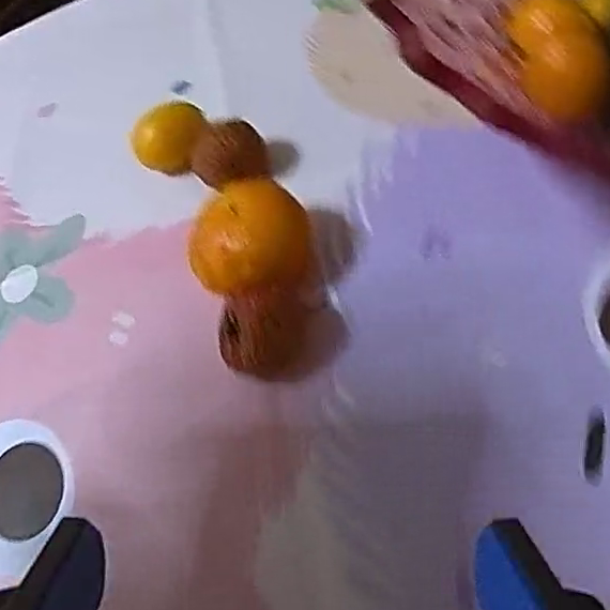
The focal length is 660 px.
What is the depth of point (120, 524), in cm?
22.5
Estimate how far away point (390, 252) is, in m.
0.25
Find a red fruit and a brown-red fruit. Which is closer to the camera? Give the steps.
Red fruit: at (263, 338), depth ~ 21.9 cm
Brown-red fruit: at (234, 151), depth ~ 26.7 cm
Depths: 21.9 < 26.7
Closer to the camera: red fruit
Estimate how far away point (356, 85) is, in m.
0.30
